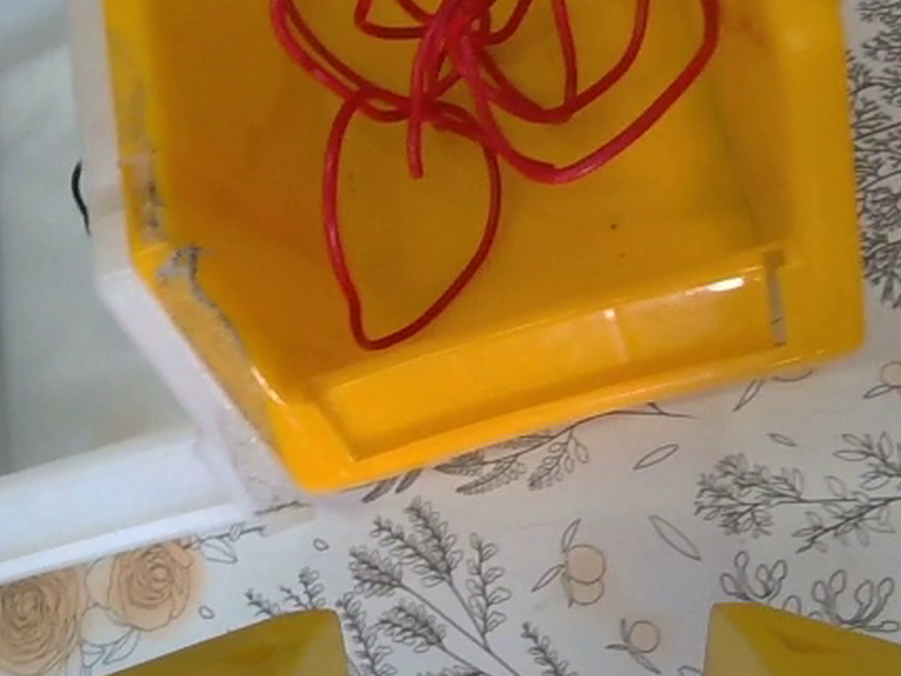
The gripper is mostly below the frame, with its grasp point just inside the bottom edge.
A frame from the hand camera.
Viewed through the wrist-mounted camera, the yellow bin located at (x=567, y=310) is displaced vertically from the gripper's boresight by 1 cm up.
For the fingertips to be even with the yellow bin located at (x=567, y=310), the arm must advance 7 cm.
